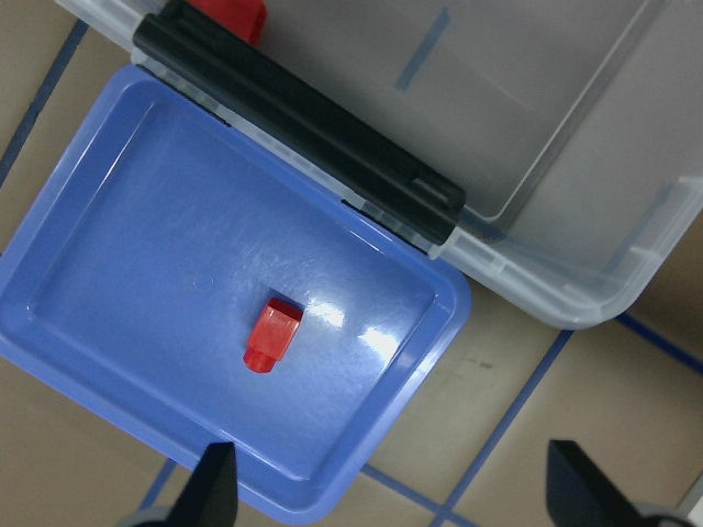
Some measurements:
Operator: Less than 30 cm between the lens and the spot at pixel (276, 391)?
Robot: no
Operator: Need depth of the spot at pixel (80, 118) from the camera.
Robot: around 40.8 cm
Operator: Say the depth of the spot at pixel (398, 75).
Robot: around 41.0 cm
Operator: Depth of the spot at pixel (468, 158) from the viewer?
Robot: around 42.2 cm
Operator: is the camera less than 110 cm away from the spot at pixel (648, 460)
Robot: yes
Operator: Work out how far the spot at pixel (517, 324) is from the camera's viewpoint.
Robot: around 44.8 cm
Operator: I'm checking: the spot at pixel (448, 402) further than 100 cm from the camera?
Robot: no
